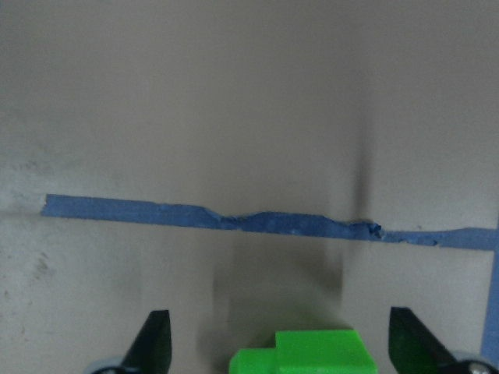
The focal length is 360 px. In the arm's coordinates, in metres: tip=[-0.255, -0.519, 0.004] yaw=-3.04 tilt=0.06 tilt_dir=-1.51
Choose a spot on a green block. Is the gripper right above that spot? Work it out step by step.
Green block: at (330, 351)
Going straight down, the gripper lands at: (277, 312)
Error right in the picture ≈ 0.020 m
Error up in the picture ≈ -0.009 m
Picture right, in the arm's axes = (cos(yaw), sin(yaw)) = (cos(-3.04), sin(-3.04)) = (-0.995, -0.101)
Picture up, in the arm's axes = (-sin(yaw), cos(yaw)) = (0.101, -0.995)
Move = error right × picture right + error up × picture up = 0.020 × (-0.995, -0.101) + (-0.009) × (0.101, -0.995) = (-0.021, 0.007) m
Target = tip + move = (-0.255, -0.519) + (-0.021, 0.007) = (-0.276, -0.512) m
Length of the move = √((-0.021)² + 0.007²) = 0.022 m
Lined up (within 0.02 m)? 0.022 ≥ 0.02, so no
